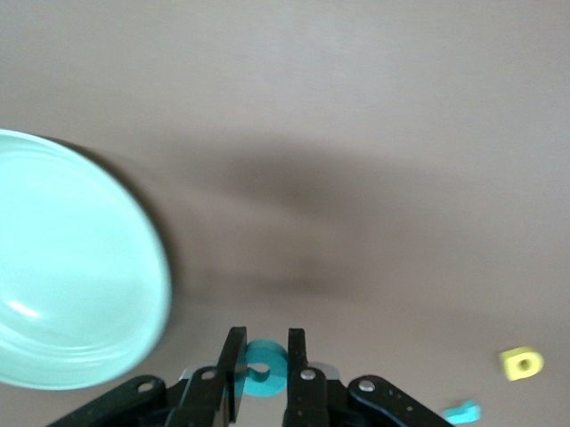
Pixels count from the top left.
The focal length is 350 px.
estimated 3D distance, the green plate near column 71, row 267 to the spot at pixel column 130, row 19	180 millimeters
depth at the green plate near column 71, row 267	258 millimeters
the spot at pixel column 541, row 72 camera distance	213 millimeters
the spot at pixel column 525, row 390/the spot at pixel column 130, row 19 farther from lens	The spot at pixel column 525, row 390
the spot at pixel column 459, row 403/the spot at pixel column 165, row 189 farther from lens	The spot at pixel column 459, row 403
